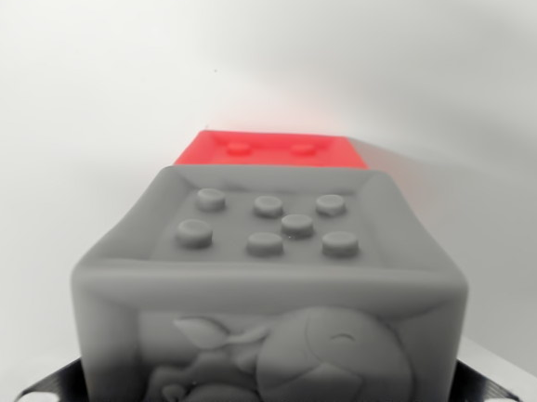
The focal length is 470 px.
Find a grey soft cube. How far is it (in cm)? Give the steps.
Location: (248, 283)
Endpoints: (72, 283), (465, 283)
Apparent size = 465 − 72 = 393 px
True size ≈ 5.7 cm
Depth = focal length × true size ÷ apparent size = 470 × 5.7 ÷ 393 = 6.8 cm
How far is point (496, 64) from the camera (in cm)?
16.1
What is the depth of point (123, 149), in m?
0.169
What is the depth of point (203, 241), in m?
0.077
